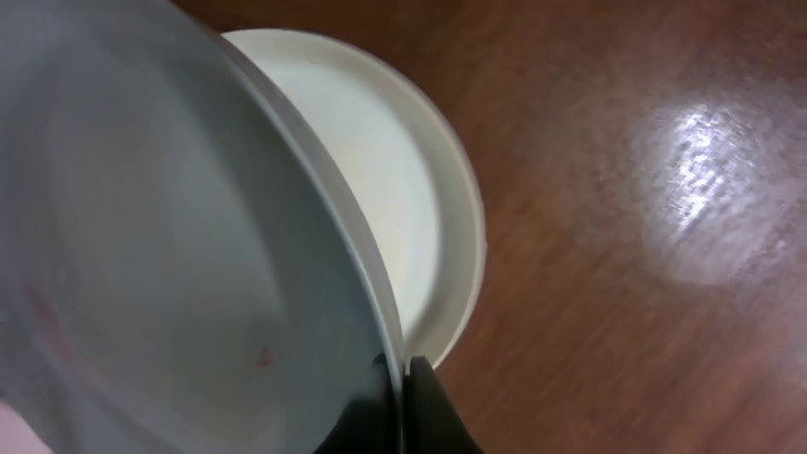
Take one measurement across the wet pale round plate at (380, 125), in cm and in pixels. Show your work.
Physical span ~ 14.9 cm
Edge pixels: (311, 34), (469, 313)
Span in the image = sqrt((469 - 311)**2 + (313 - 34)**2) = 321 px
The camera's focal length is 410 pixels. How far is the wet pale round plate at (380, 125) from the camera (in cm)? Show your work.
Depth = focal length * physical span / span in the image = 410 * 14.9 / 321 = 19.0 cm
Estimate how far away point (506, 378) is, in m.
0.219
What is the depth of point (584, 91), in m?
0.191
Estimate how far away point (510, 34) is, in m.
0.188
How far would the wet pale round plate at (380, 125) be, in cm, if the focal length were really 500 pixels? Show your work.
Depth = focal length * physical span / span in the image = 500 * 14.9 / 321 = 23.2 cm
